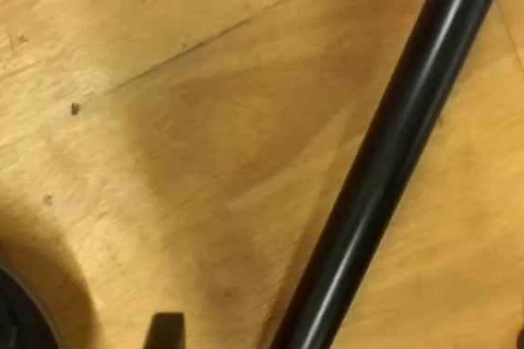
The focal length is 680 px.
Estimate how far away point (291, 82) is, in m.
0.341
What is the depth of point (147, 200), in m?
0.346
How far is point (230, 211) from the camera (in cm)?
35.2
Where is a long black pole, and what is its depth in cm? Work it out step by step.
Pixel: (387, 162)
Edge pixels: (354, 162), (406, 186)
Size in pixels = √((406 − 354)² + (186 − 162)²) = 57 px
True size ≈ 2.7 cm
Distance from the camera = focal length × true size / size in pixels = 680 × 2.7 / 57 = 32.2 cm
